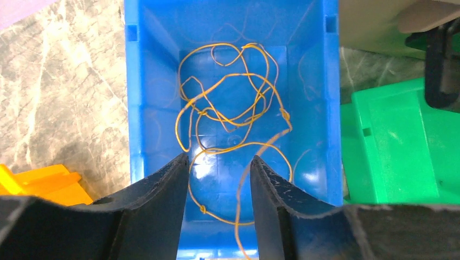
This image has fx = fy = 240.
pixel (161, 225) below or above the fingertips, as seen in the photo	Below.
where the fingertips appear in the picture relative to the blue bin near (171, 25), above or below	Below.
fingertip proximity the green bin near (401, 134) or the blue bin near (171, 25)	The blue bin.
